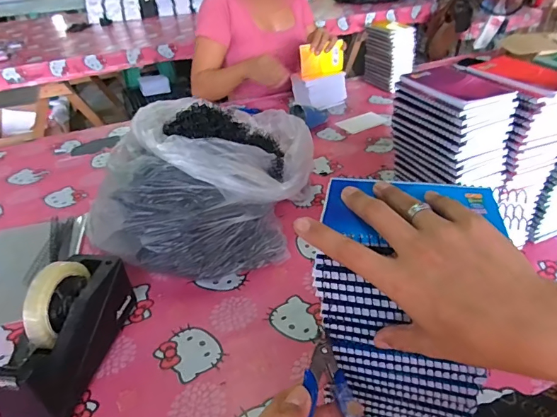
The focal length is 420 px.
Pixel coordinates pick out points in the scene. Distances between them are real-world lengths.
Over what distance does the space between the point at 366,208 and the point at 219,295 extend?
41.4cm

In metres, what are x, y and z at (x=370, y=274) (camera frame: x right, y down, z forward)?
(0.062, 0.044, 0.279)

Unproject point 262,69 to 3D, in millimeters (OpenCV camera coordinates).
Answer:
(-43, -376, 1142)

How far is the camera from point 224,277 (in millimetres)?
689

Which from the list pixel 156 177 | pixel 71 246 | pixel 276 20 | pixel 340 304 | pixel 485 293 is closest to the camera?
pixel 485 293

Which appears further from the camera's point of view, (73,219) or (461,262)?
(73,219)

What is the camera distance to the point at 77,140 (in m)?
1.192

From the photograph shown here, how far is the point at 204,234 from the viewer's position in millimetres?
649

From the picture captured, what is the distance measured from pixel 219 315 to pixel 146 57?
187.8 centimetres

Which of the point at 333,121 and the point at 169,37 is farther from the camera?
the point at 169,37

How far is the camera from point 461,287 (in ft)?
0.805

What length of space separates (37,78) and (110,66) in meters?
0.333

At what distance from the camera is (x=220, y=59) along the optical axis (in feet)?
4.290

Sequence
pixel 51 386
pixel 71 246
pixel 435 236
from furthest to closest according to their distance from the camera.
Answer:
pixel 71 246 → pixel 51 386 → pixel 435 236

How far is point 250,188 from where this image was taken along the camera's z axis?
67.0 centimetres

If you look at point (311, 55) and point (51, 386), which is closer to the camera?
point (51, 386)

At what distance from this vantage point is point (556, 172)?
60.9 centimetres

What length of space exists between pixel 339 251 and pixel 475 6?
2.637 metres

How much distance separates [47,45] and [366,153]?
213.2 centimetres

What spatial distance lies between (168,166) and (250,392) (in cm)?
33.9

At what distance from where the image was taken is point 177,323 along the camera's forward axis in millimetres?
623

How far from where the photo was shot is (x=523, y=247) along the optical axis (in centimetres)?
69.1

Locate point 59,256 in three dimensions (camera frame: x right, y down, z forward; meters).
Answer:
(-0.387, 0.084, 0.763)
